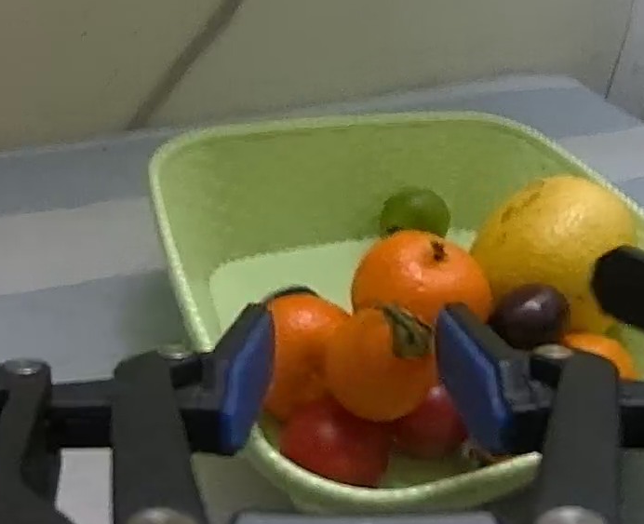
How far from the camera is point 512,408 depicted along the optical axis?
0.104m

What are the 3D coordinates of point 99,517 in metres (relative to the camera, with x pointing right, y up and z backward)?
(-0.063, -0.074, -0.182)

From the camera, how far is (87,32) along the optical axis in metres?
0.333

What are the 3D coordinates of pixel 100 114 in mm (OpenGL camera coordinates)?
(-124, 79, -365)

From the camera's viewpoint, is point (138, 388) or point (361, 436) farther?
point (361, 436)

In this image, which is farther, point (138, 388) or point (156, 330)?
point (156, 330)

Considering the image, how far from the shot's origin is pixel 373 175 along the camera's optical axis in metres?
0.293

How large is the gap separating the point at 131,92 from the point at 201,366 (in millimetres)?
289

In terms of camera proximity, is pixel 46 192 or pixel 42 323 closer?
pixel 42 323

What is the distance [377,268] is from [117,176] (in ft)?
0.597

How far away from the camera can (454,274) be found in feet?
0.646

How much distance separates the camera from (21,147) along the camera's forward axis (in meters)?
0.352

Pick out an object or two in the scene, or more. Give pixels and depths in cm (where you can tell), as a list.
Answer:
- dark purple fruit (530, 316): 19.8 cm
- mandarin (419, 275): 19.5 cm
- dry green calyx (409, 331)
- large yellow citrus (554, 237): 21.4 cm
- green fruit (414, 211): 28.5 cm
- light green basket (200, 209): 25.8 cm

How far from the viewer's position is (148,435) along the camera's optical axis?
0.277 ft

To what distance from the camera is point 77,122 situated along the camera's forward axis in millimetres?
360

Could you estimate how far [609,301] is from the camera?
0.540ft

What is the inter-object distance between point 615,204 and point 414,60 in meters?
0.259

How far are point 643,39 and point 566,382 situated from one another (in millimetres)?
535
